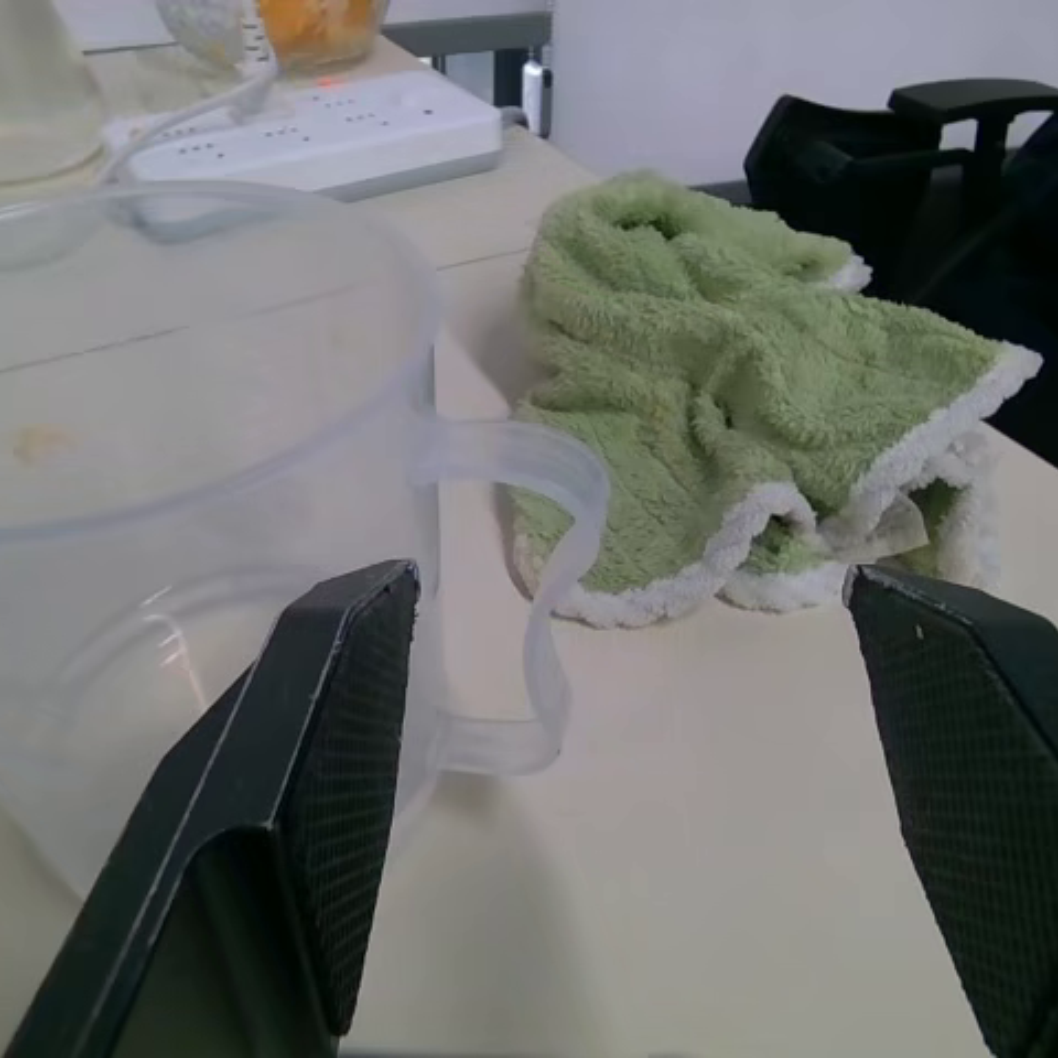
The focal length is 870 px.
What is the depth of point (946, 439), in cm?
22.0
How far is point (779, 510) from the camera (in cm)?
21.9
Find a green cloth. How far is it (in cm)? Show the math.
Location: (779, 419)
Opposite edges: (528, 396), (990, 412)
Size in the image = sqrt((990 - 528)^2 + (412 - 396)^2) = 462 px
Real size: about 13.0 cm
Distance = focal length * real size / size in the image = 870 * 13.0 / 462 = 24.5 cm
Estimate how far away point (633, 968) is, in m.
0.164
